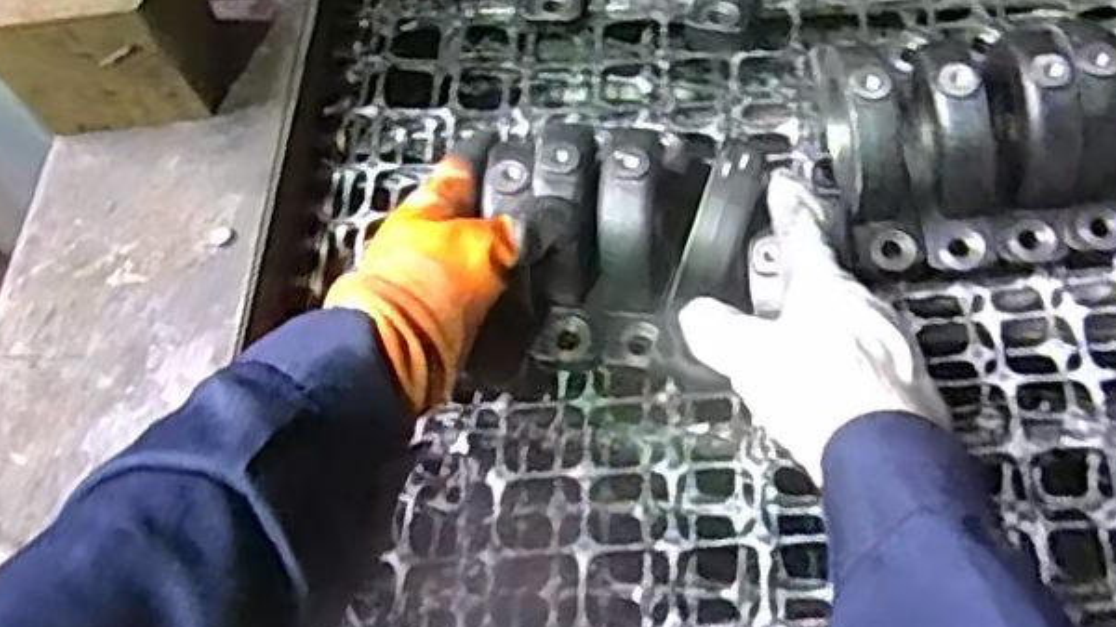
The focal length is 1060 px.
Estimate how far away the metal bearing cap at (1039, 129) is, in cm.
58.5
